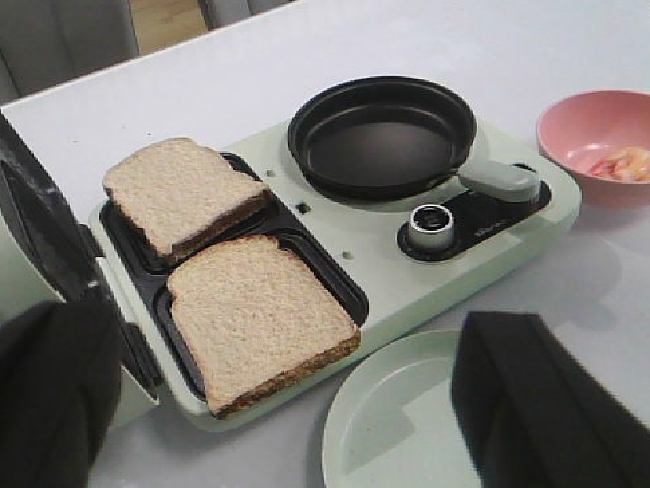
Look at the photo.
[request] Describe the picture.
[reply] A pale green cooking appliance with two pieces of sliced bread in its open sandwich plates and a small black pan sits on a white table, with a pale green plate and a pink bowl nearby.
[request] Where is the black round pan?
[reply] The black pan is on the pale green appliance, next to the control knob.
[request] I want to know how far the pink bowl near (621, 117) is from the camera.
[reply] Estimated at 623mm.
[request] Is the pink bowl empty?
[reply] No, there is some food in the pink bowl.
